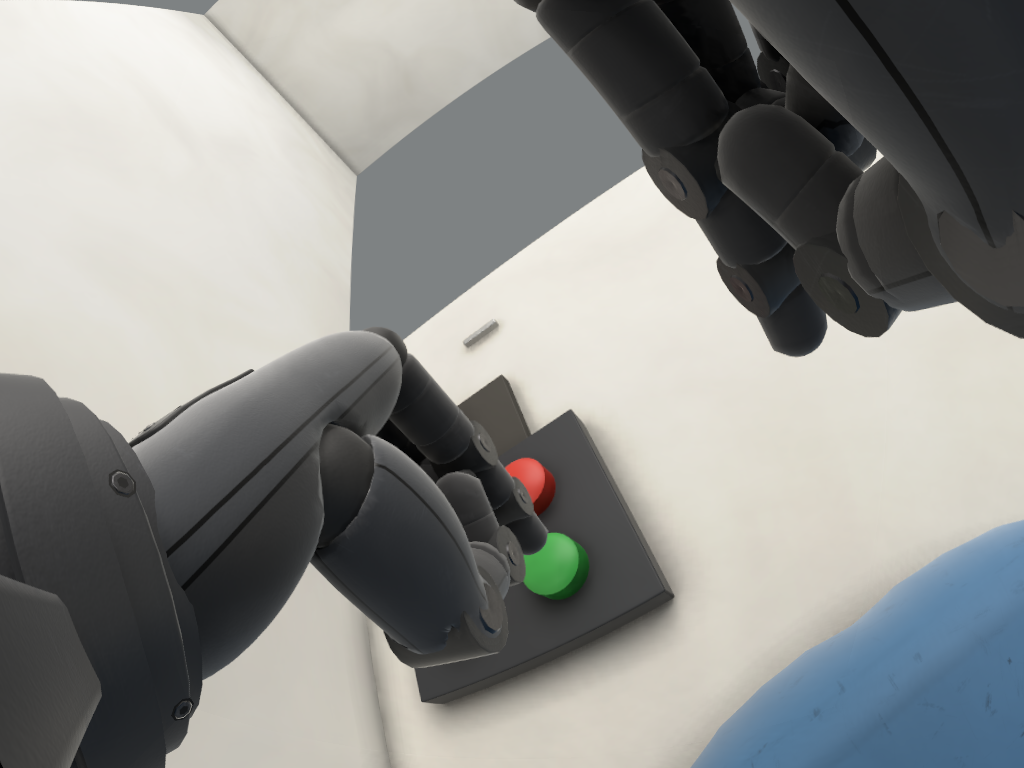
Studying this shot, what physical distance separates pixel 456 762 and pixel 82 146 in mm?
951

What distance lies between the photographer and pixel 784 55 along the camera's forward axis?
1.07 inches

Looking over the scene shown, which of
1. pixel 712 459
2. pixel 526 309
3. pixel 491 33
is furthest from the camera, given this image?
pixel 491 33

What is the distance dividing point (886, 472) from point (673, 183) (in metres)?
0.382

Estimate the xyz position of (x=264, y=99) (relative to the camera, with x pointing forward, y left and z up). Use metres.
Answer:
(1.413, 0.935, 1.075)

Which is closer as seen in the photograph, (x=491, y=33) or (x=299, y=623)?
(x=299, y=623)

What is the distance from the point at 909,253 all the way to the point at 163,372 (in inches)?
24.33

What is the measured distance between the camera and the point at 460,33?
1.704 metres

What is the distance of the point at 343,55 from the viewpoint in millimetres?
1630

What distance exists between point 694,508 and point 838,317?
14.69 inches

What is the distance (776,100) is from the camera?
0.070 meters

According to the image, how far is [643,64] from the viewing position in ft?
0.202

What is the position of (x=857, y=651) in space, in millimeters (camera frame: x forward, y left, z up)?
(146, -150, -116)

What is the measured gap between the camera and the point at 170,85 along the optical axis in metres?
0.794

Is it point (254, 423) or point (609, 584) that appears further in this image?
point (609, 584)

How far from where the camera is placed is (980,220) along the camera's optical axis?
0.023m

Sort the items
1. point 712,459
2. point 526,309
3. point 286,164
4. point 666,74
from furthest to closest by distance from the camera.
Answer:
point 286,164 > point 526,309 > point 712,459 > point 666,74

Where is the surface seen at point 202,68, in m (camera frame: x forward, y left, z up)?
(1.022, 0.950, 0.969)

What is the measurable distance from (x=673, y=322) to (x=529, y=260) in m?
0.314

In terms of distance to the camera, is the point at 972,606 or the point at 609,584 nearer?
the point at 972,606

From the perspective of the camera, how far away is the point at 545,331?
0.644m

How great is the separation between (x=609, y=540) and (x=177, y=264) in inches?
27.02

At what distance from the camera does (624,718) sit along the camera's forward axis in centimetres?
31.9
